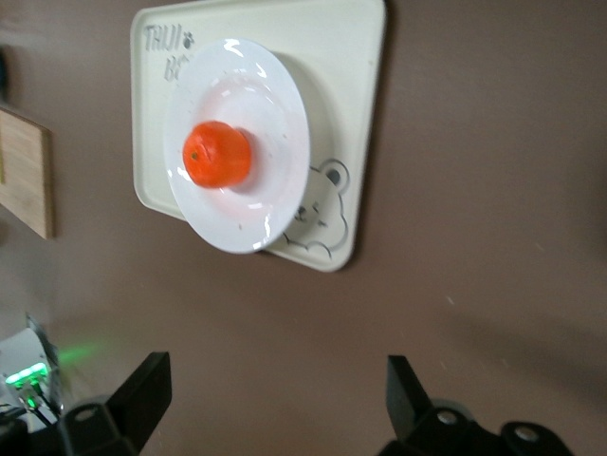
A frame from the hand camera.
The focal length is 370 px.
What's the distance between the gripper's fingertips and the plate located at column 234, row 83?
13 in
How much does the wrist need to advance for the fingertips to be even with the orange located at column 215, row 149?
9 in
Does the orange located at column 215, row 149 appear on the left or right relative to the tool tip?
Left
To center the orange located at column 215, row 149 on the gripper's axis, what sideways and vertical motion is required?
3 in left / 5 in up
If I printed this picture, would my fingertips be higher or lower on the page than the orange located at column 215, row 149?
Lower
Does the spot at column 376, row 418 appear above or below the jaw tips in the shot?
Below
